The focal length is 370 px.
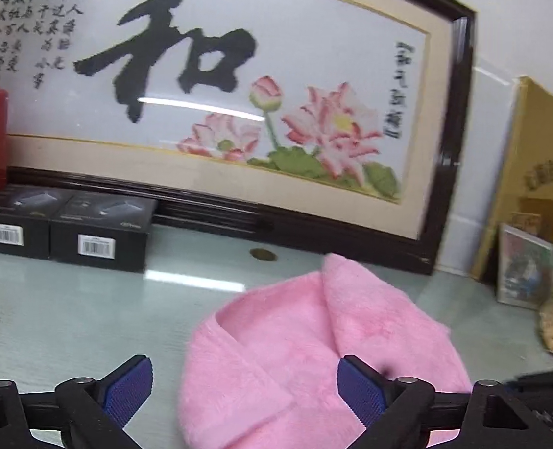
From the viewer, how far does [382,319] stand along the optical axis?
0.943ft

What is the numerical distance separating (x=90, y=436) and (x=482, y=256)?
686mm

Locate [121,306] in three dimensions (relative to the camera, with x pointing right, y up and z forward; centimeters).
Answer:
(-13.5, -7.0, 29.3)

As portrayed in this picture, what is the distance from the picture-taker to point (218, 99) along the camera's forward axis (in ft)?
1.519

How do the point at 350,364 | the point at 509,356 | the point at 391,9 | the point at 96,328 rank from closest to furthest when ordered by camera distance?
the point at 350,364, the point at 96,328, the point at 509,356, the point at 391,9

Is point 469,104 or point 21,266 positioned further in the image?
point 469,104

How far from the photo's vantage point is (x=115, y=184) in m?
0.446

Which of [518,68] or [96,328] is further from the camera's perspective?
[518,68]

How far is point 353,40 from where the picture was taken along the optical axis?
476 mm

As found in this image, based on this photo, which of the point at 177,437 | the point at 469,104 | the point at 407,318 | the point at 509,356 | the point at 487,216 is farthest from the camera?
the point at 487,216

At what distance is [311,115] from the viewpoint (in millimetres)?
486

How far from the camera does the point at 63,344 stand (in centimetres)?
22.9

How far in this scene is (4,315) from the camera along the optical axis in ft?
0.760

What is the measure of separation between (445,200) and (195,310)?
1.353 feet

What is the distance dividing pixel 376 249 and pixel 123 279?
0.352 meters

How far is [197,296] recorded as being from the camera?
34.0cm

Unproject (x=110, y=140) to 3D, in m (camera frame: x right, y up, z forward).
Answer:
(-0.217, 0.118, 0.446)

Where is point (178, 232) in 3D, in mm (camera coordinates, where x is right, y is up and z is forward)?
(-128, -9, 466)

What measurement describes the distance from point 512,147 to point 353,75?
33.5 centimetres

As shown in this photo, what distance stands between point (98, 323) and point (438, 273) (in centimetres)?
52.7

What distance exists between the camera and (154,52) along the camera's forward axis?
437mm

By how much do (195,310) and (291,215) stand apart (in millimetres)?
219

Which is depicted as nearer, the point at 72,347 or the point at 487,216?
the point at 72,347
